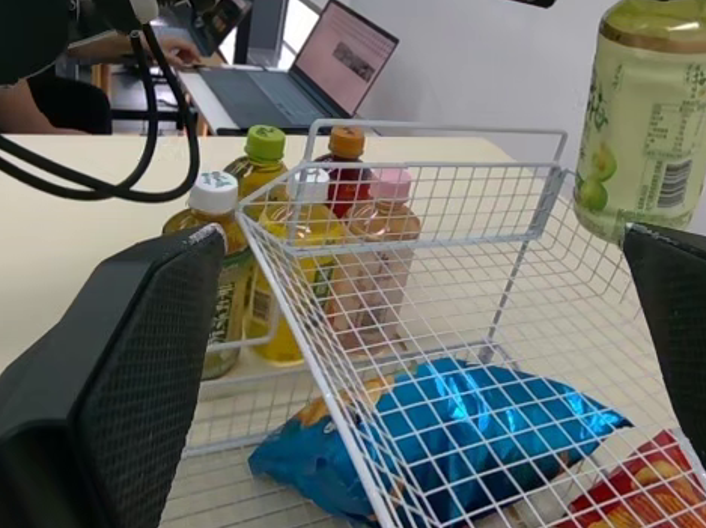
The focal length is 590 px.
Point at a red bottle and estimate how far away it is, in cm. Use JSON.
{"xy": [346, 140], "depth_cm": 44.8}
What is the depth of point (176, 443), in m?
0.079
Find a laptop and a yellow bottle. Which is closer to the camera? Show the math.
Laptop: pixel (346, 50), depth ≈ 111.0 cm
Yellow bottle: pixel (316, 226), depth ≈ 39.4 cm
Compare the depths: 39.4 < 111.0
Answer: yellow bottle
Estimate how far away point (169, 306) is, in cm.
7.6
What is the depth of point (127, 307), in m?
0.067
